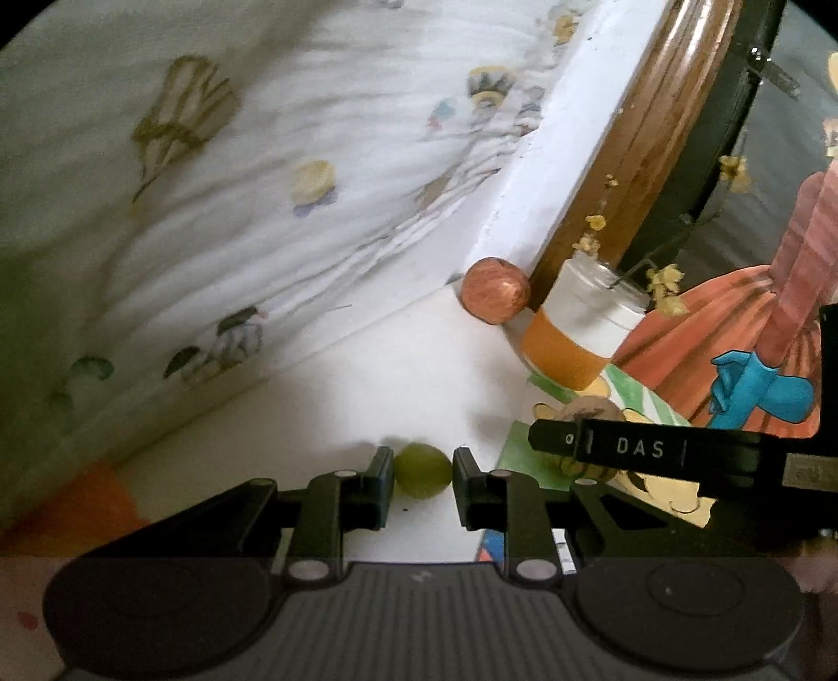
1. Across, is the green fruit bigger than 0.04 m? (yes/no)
No.
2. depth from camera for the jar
Roughly 0.291 m from the viewpoint.
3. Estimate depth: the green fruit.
It's 0.147 m away.
